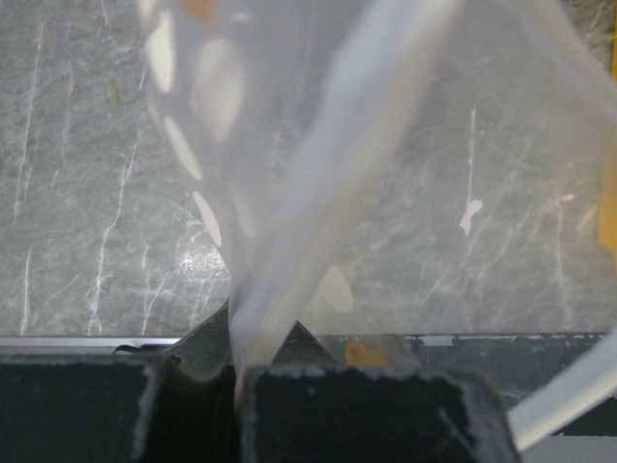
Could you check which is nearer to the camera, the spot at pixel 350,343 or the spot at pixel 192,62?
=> spot at pixel 192,62
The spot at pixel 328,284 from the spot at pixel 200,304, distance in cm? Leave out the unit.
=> 13.3
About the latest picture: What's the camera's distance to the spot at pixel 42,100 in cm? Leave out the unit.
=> 37.0
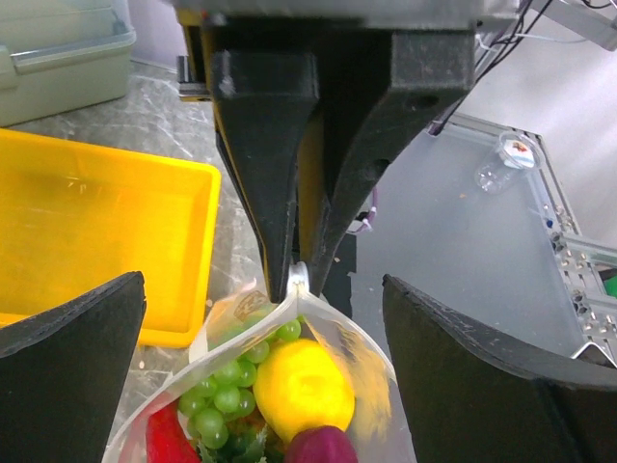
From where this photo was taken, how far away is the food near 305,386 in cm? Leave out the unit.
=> 26.8
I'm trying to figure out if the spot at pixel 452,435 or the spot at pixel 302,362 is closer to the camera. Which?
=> spot at pixel 452,435
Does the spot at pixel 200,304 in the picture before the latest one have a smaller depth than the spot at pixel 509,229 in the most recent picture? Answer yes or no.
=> Yes
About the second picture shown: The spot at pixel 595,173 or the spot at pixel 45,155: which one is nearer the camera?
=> spot at pixel 45,155
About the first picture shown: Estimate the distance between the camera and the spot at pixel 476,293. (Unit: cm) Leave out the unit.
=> 41.0
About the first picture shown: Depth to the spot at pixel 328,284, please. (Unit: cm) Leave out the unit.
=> 41.3
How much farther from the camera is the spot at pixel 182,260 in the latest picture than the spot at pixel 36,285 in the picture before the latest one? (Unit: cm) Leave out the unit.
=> 10.5
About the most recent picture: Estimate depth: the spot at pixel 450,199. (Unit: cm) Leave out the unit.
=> 75.7
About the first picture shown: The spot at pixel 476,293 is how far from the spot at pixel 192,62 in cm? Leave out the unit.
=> 33.3
